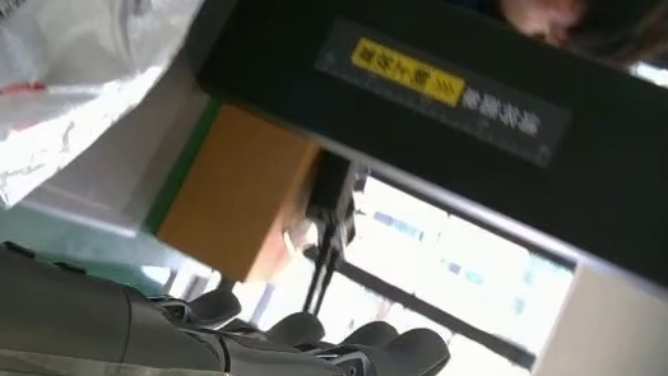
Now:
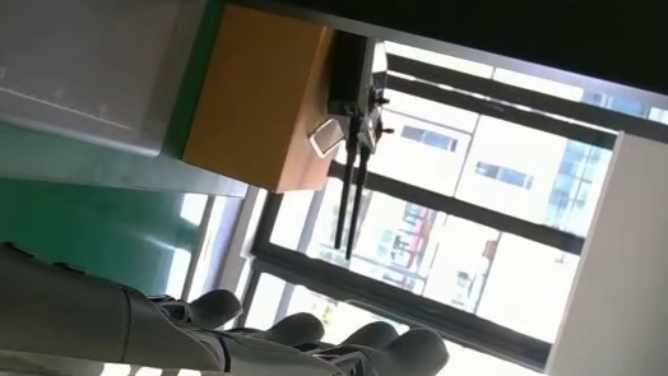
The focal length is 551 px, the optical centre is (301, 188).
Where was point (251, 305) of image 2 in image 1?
hidden
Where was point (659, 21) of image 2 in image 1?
[621, 200]
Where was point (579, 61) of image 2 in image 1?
[547, 222]
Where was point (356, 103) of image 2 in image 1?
[334, 212]
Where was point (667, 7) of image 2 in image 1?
[629, 189]
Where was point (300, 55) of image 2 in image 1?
[288, 158]
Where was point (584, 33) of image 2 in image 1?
[554, 199]
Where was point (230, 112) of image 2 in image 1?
[211, 200]
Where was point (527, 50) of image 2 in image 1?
[500, 204]
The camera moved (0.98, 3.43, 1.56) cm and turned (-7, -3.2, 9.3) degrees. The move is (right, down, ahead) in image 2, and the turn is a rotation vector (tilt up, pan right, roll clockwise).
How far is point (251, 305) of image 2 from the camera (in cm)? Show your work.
Same point in image 1: hidden, so can't triangulate
Estimated depth ~ 305.7 cm
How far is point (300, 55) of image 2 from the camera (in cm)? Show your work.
Same point in image 1: (288, 158)
Lens distortion: small
Corrected for the turn = (288, 158) rotated by (7, 3.2, -9.3) degrees = (308, 90)
Shift in y = 90 - 55 = 35 px
Pixels from centre = 90 - 188 = -98 px
Depth = (focal length * move down - pixels from centre * move ahead) / shift = (551 * 3.43 - (-98) * 1.56) / 35 = (1889.93 - (-152.88)) / 35 = 2042.81 / 35 = 58.4 cm
